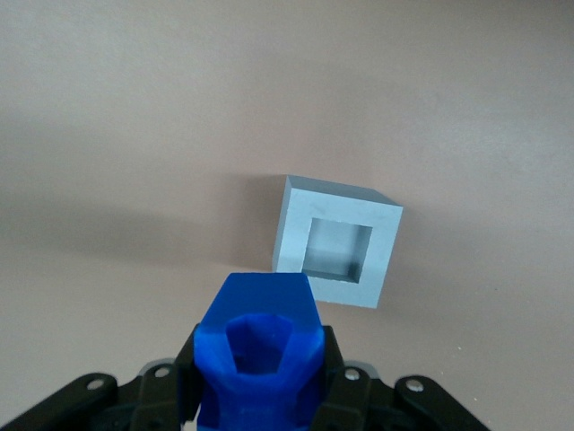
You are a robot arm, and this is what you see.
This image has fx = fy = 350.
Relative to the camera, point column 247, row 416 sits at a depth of 5 in.
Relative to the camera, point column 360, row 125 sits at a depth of 13 in.
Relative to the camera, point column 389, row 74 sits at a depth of 13 in.
